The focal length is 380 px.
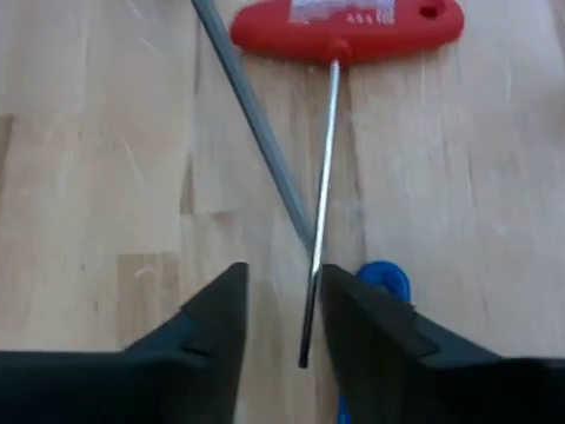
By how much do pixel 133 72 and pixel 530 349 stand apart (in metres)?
0.168

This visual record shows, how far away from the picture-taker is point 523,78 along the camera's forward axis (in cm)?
13.3

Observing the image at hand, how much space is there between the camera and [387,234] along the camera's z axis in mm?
125

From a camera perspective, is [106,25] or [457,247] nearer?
[457,247]

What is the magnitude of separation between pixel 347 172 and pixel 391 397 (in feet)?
0.262

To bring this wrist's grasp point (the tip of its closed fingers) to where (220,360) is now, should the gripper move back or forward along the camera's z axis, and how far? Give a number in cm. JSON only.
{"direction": "back", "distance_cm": 4.8}

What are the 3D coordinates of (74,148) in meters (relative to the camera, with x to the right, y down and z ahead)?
(-0.084, -0.025, 0.147)

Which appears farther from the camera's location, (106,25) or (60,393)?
(106,25)

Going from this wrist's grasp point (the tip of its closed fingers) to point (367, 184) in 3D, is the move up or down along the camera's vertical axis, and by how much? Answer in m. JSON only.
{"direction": "up", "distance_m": 0.029}

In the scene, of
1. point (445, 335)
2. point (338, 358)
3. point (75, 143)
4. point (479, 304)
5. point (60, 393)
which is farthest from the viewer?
point (75, 143)

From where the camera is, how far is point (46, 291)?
0.435ft

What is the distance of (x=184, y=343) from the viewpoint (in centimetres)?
6.1

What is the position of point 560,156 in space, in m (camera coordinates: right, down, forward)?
(0.086, -0.017, 0.125)

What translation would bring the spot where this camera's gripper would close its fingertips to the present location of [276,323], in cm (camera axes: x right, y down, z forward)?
(-0.3, 1.5, 1.1)

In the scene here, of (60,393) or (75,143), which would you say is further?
(75,143)

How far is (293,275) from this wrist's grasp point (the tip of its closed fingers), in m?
0.015

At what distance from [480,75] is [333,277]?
0.302ft

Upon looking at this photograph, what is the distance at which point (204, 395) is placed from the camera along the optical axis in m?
0.050

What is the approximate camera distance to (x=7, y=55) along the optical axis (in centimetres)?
16.4

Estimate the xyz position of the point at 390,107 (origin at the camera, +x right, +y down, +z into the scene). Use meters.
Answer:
(0.037, -0.036, 0.136)

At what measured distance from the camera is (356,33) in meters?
0.130

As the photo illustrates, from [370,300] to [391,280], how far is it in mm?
41

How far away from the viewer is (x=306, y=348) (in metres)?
0.118

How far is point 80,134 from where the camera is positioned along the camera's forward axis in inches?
5.83

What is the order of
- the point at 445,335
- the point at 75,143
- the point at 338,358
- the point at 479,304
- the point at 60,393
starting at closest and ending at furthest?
the point at 60,393 < the point at 445,335 < the point at 338,358 < the point at 479,304 < the point at 75,143

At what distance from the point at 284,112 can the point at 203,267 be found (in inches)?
2.48

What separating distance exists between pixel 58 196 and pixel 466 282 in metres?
0.148
